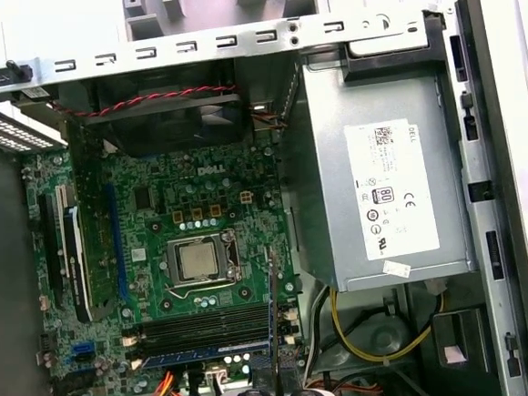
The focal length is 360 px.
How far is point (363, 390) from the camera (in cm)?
30.1
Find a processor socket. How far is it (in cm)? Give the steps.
Location: (202, 259)
Endpoints: (168, 266), (237, 255)
Size in pixels = sqrt((237 - 168)**2 + (266 - 255)**2) = 70 px
True size ~ 6.4 cm
Distance from the camera = focal length * true size / size in pixels = 360 * 6.4 / 70 = 32.9 cm
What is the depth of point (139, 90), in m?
0.20
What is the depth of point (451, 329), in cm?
20.7
